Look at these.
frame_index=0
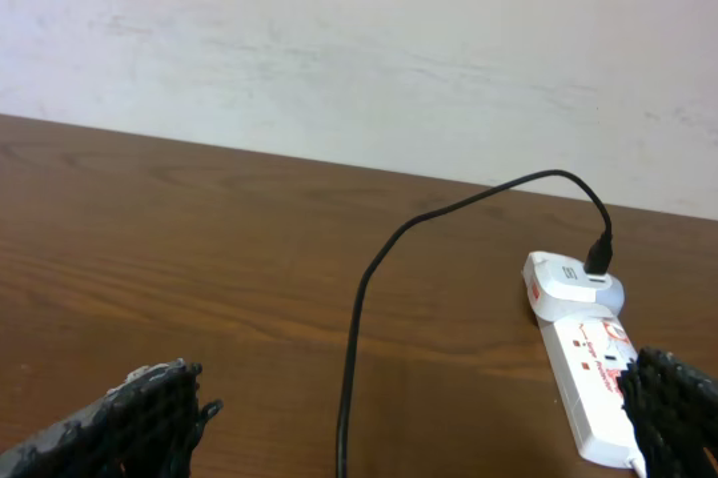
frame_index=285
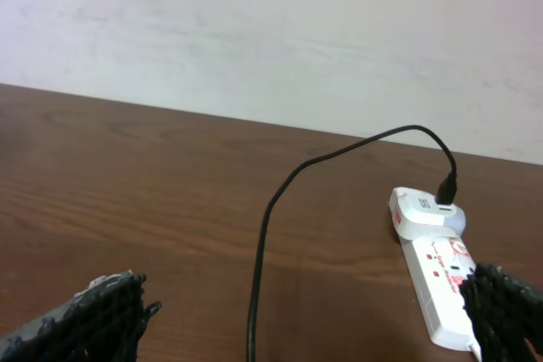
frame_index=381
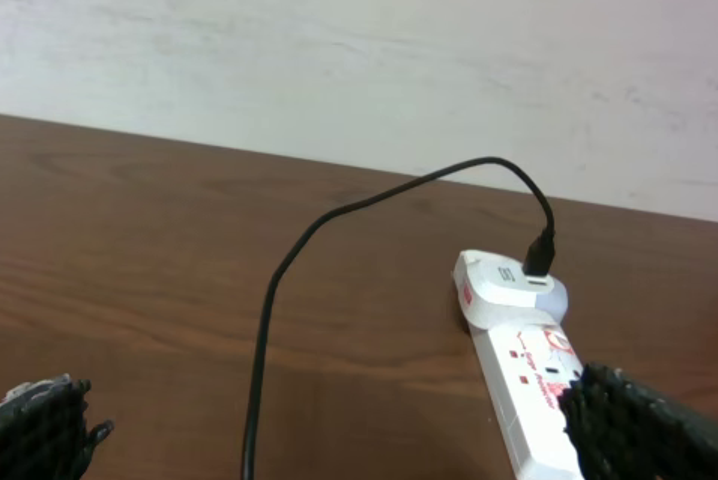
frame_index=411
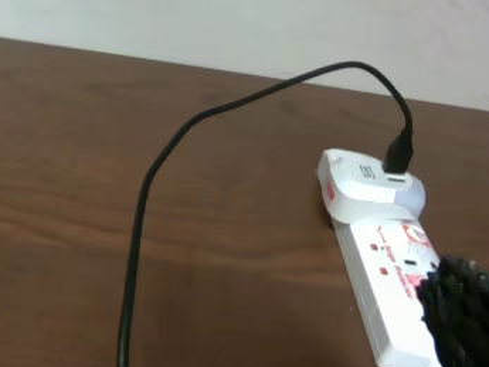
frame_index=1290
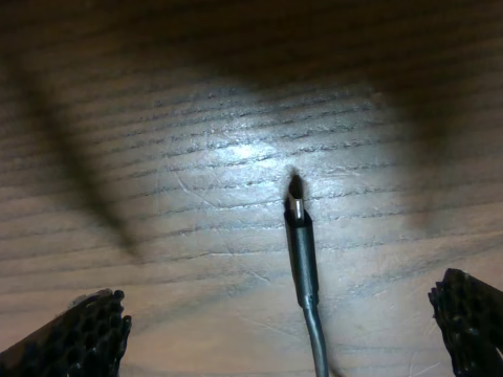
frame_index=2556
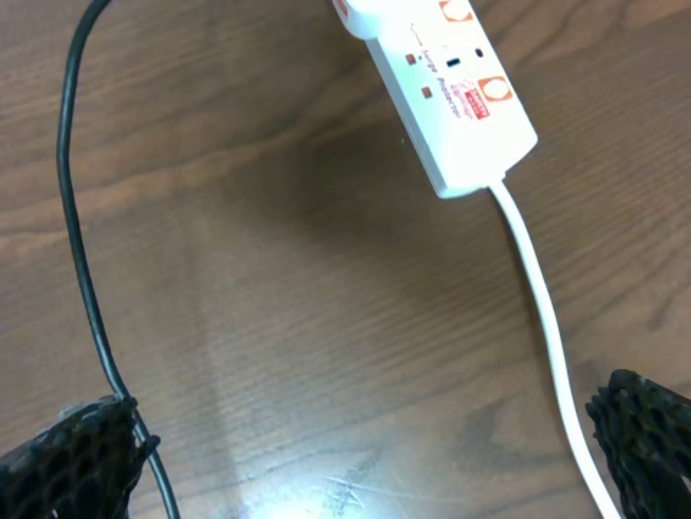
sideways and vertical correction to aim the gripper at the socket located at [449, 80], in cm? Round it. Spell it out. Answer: Five centimetres right, then five centimetres up.
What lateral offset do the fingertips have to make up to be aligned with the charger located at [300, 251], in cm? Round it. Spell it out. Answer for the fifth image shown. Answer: One centimetre right.
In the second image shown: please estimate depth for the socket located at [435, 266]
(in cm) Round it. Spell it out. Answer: Thirty-one centimetres.
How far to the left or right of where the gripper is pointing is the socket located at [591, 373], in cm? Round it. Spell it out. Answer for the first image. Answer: Thirteen centimetres right.
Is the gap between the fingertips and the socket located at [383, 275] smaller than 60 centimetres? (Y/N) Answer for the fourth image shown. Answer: Y.
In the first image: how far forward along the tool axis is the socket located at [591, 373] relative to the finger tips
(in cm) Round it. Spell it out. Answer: Sixteen centimetres.
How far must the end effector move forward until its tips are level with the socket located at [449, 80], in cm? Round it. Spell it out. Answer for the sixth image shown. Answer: Twenty-one centimetres.
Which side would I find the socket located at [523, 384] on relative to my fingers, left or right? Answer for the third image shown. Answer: Right.
